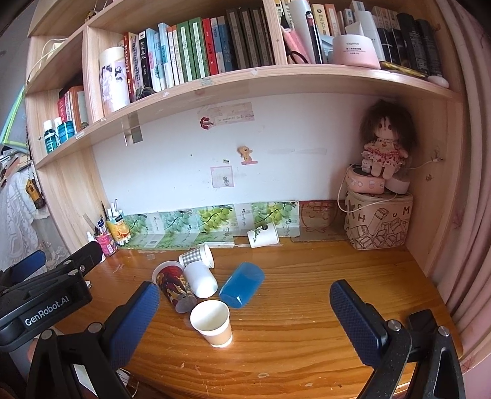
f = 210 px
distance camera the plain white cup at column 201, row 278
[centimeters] 44.9 cm
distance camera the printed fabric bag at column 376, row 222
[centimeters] 48.4 cm
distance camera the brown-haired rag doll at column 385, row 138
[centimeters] 44.4 cm
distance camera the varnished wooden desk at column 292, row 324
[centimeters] 35.2 cm
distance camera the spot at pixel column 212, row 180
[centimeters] 67.3 cm
